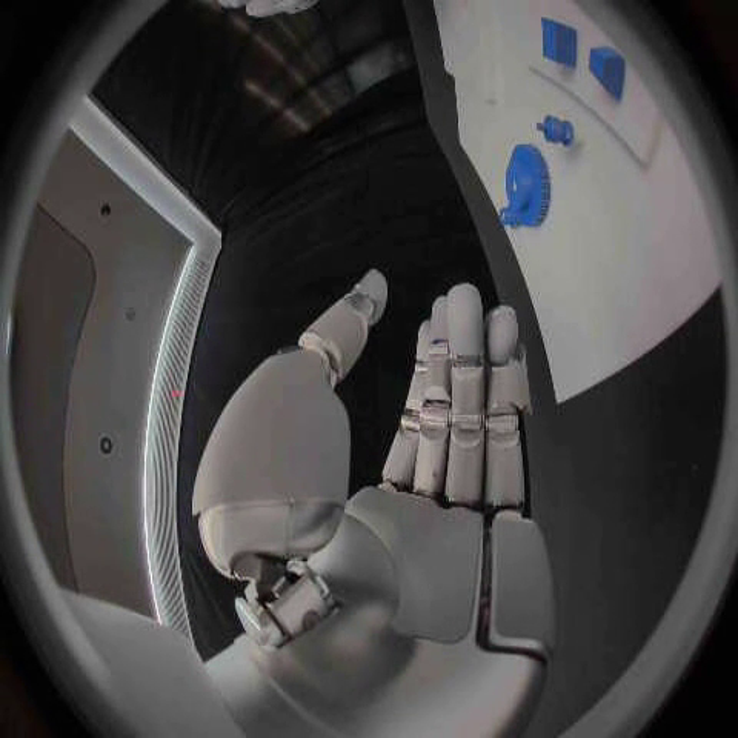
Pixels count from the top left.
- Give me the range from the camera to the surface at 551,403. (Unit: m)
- 0.189 m.
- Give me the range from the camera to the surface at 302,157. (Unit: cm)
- The surface at 302,157 sits about 117.4 cm away.
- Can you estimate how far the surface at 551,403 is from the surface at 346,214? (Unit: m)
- I'd say 1.107 m.
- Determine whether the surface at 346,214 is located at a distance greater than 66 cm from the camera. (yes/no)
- Yes
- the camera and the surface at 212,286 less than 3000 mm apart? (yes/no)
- Yes
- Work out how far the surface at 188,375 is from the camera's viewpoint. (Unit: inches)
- 52.9 in.
